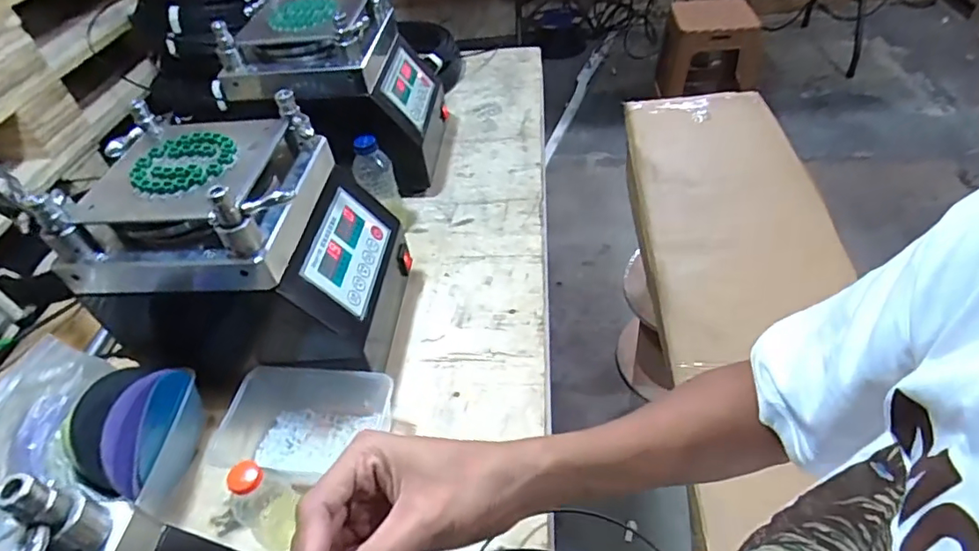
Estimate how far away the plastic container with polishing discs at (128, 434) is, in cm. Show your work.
Edges: (68, 428), (202, 428)
True span ≈ 14.0 cm
Span in the image = 202 - 68 = 134 px
Focal length ≈ 550 px
Distance from the camera = focal length · true span / span in the image = 550 · 14.0 / 134 = 57.5 cm
